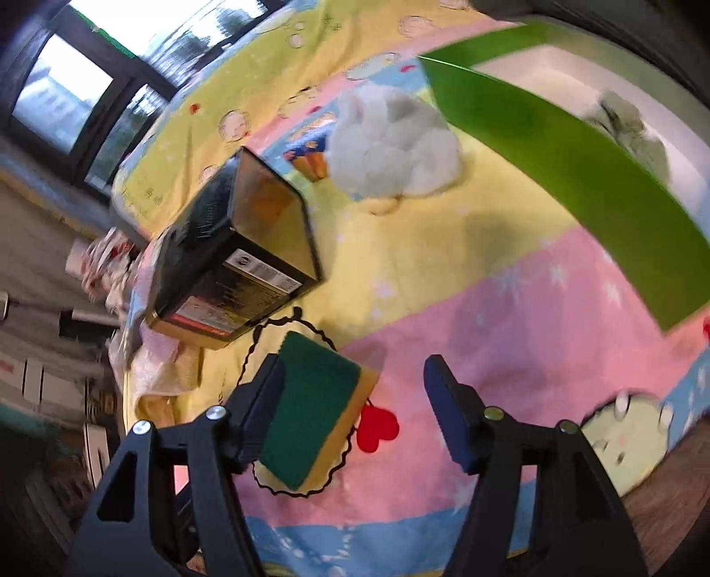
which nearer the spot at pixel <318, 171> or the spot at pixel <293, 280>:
the spot at pixel <293, 280>
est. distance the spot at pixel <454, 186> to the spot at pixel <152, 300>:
0.276 meters
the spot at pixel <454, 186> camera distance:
0.193 meters
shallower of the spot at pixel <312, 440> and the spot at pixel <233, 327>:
the spot at pixel <312, 440>
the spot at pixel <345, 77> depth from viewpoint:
0.369 meters
